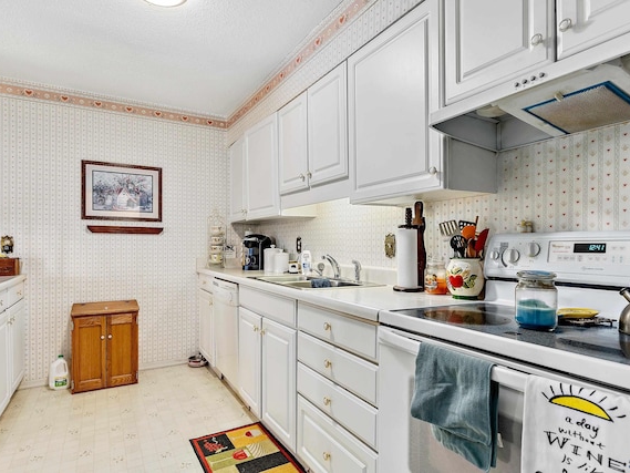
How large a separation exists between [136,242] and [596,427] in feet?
11.3

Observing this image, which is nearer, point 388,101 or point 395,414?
point 395,414

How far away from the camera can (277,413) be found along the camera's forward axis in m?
2.08

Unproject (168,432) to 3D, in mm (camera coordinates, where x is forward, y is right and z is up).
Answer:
(2309, -873, -1170)

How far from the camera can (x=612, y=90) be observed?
42.5 inches

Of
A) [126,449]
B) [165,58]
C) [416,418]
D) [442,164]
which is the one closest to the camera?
[416,418]

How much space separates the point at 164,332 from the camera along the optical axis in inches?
140

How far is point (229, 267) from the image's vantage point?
3.69 m

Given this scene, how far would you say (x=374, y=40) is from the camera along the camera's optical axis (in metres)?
1.81

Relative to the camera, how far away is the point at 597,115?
125 cm

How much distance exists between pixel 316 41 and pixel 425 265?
5.02 feet

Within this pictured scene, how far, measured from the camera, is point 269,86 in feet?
9.92

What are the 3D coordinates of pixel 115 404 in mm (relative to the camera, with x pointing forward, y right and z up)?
(2684, -1389, -1172)

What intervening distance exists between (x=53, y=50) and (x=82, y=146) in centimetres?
88

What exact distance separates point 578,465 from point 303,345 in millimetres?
1216

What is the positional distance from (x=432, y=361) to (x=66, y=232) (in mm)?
3166

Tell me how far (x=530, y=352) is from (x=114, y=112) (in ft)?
11.8

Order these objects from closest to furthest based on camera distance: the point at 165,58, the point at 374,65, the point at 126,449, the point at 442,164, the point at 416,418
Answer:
the point at 416,418, the point at 442,164, the point at 374,65, the point at 126,449, the point at 165,58

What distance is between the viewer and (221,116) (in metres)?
3.84

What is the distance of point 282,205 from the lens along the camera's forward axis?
2708 mm

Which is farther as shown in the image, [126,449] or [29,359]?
[29,359]

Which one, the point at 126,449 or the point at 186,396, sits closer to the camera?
the point at 126,449

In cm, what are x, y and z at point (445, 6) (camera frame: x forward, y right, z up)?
(143, 47, 84)
